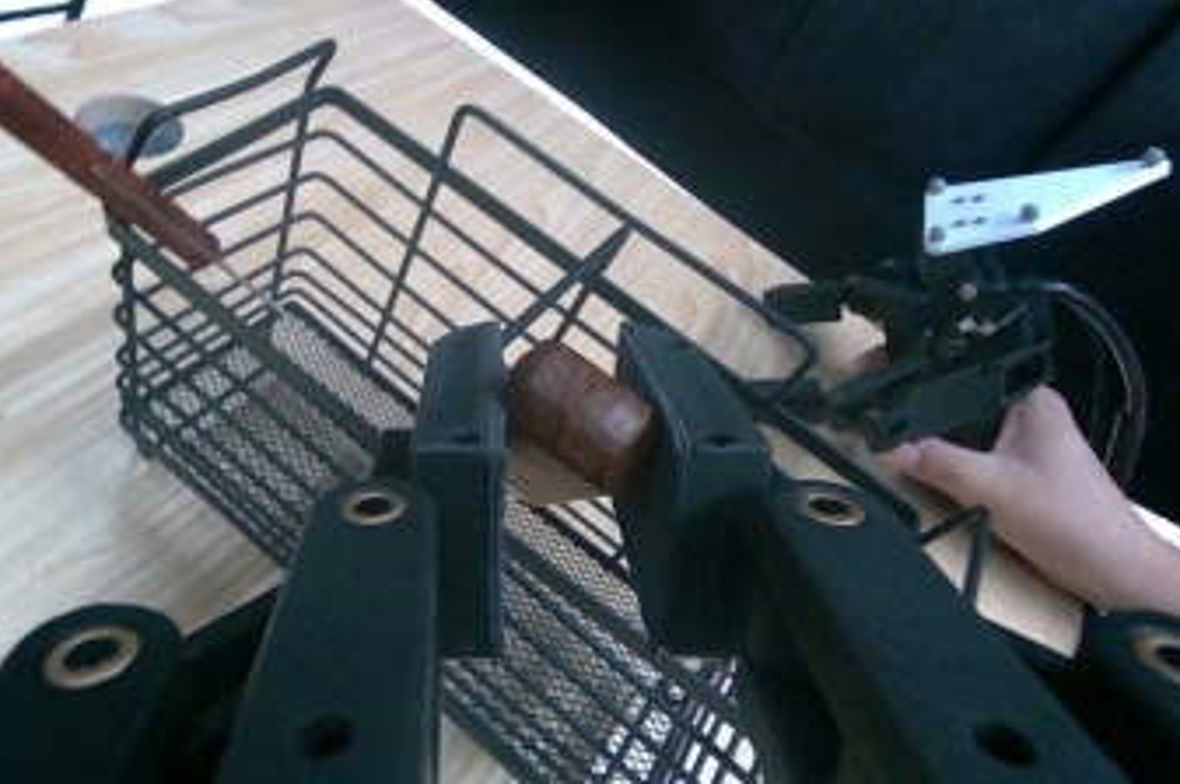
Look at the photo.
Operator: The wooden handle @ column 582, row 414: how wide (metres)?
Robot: 0.012 m
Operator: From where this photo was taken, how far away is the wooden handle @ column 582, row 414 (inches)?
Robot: 3.5 in
